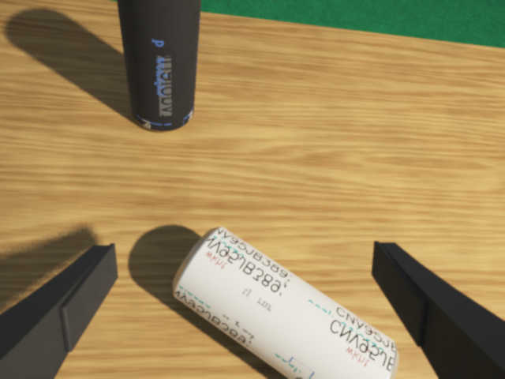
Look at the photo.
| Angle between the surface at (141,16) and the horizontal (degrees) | 90 deg |
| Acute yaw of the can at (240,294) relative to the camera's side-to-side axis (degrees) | 32 deg |
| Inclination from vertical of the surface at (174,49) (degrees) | 0 deg |
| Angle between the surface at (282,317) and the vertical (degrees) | 73 deg |
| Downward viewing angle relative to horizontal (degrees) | 58 deg |
